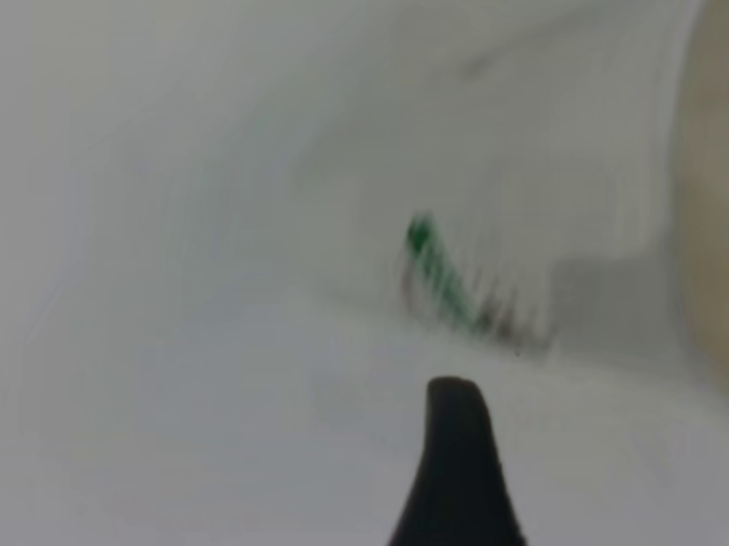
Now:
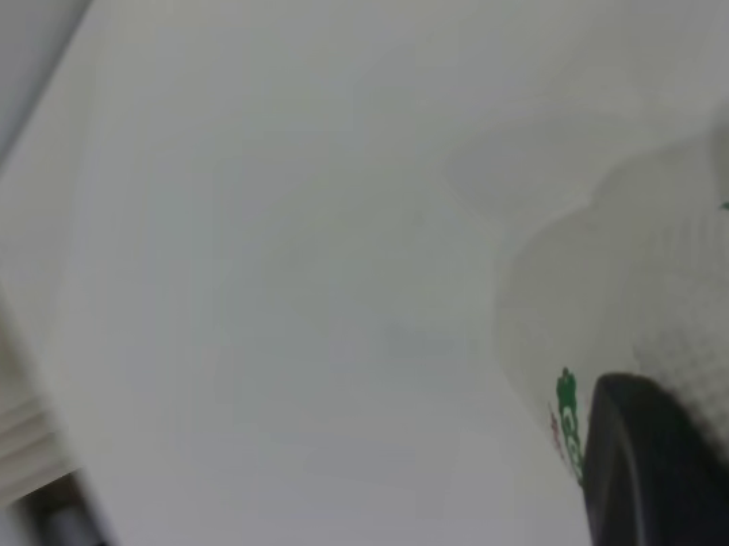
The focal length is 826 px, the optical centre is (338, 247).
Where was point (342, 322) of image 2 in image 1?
[172, 248]
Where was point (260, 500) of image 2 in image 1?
[85, 444]
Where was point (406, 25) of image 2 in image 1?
out of view
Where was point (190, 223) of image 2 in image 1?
[28, 153]
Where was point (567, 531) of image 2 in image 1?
[366, 441]
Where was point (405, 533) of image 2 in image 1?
[222, 461]
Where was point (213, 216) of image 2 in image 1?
[51, 145]
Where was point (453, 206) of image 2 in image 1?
[276, 123]
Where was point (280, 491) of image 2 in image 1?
[106, 431]
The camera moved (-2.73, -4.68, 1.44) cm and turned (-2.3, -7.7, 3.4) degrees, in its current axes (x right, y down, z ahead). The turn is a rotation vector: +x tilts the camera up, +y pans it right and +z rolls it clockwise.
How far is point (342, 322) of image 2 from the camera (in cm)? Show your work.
Same point in image 1: (172, 248)
Lens distortion: small
Without the rotation = (172, 248) rotated by (2.3, 7.7, -3.4) degrees = (284, 221)
Shift in y = 221 - 322 = -101 px
Pixels from centre = 221 - 247 = -26 px
Depth = (focal length * move down - pixels from centre * move ahead) / shift = (826 * (-4.68) - (-26) * 1.44) / (-101) = (-3865.68 - (-37.44)) / (-101) = -3828.24 / (-101) = 37.9 cm
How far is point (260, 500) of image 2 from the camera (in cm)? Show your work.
Same point in image 1: (85, 444)
Lens distortion: small
Without the rotation = (85, 444) rotated by (2.3, 7.7, -3.4) degrees = (214, 415)
Shift in y = 415 - 500 = -85 px
Pixels from centre = 415 - 247 = 168 px
Depth = (focal length * move down - pixels from centre * move ahead) / shift = (826 * (-4.68) - 168 * 1.44) / (-85) = (-3865.68 - 241.92) / (-85) = -4107.6 / (-85) = 48.3 cm
